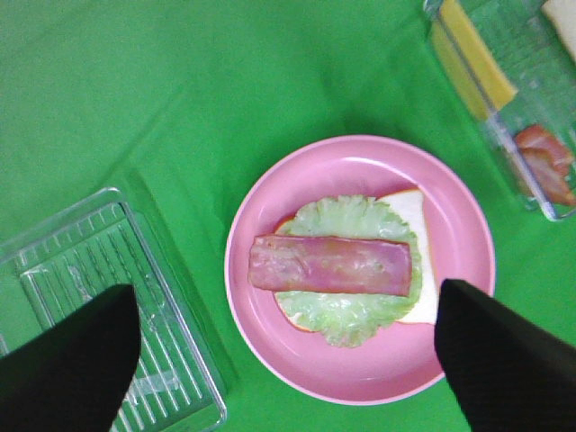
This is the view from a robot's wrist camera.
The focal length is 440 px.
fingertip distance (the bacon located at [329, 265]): 0.22 m.
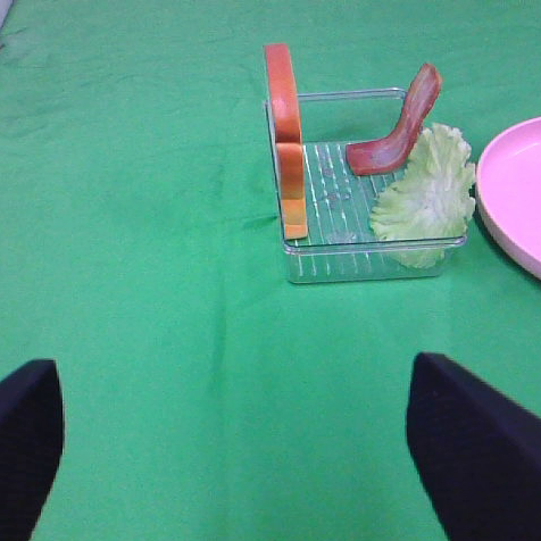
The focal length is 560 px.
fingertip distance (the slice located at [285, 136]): 0.30 m.
